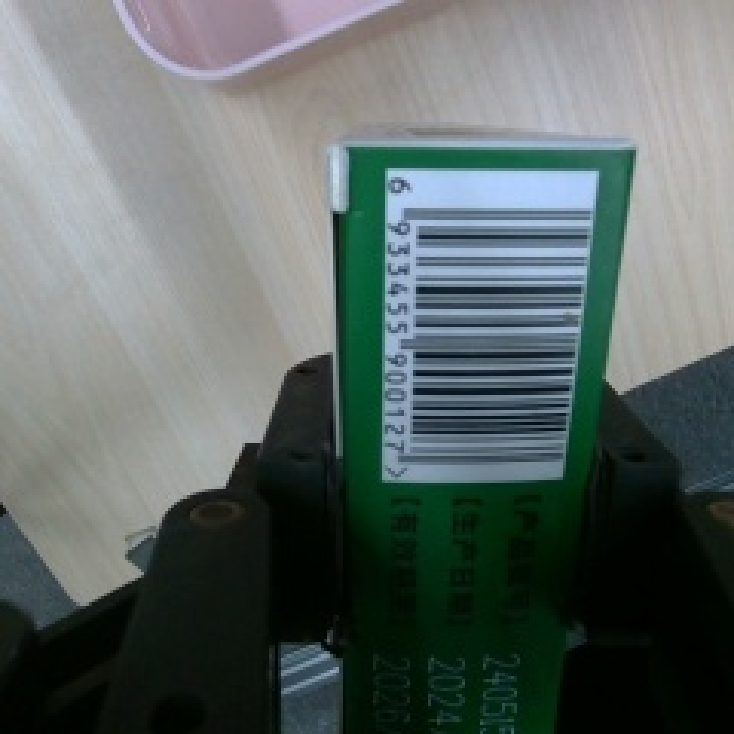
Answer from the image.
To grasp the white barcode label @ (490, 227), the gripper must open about 2 cm.
